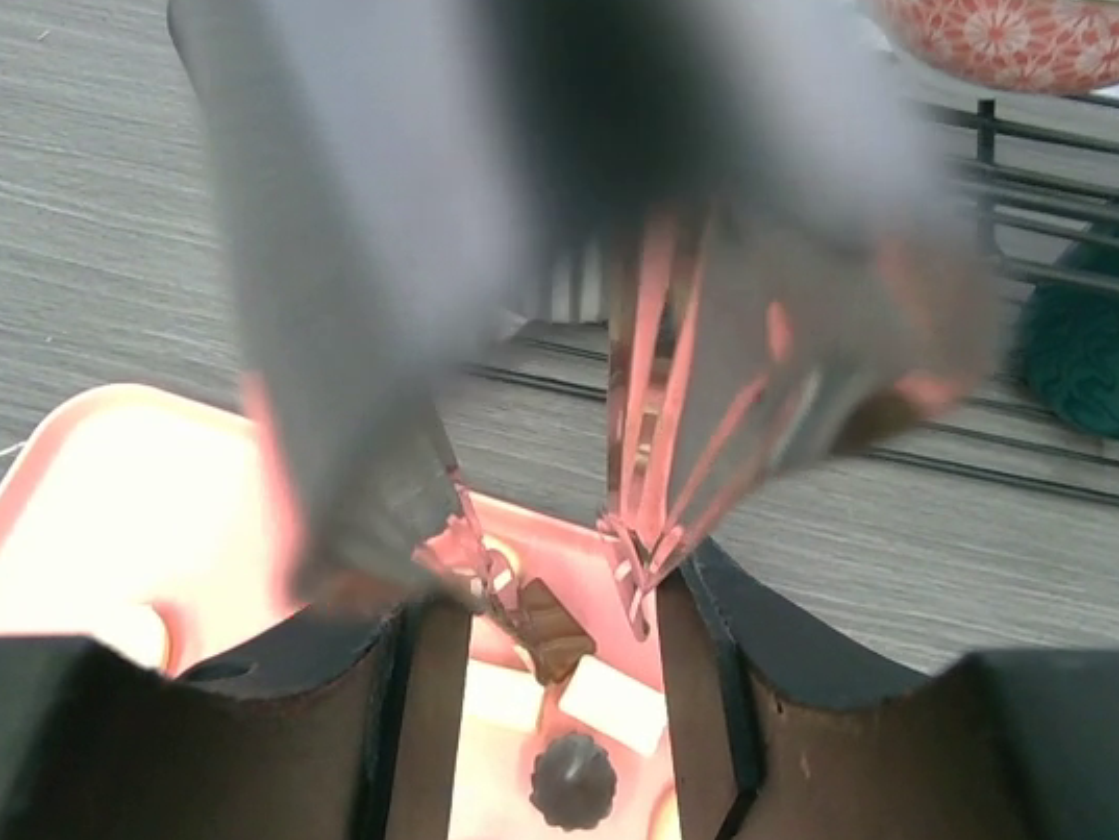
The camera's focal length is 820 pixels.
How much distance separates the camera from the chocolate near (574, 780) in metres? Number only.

0.268

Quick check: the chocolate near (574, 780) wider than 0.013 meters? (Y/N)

Y

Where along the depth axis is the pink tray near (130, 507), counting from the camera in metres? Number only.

0.313

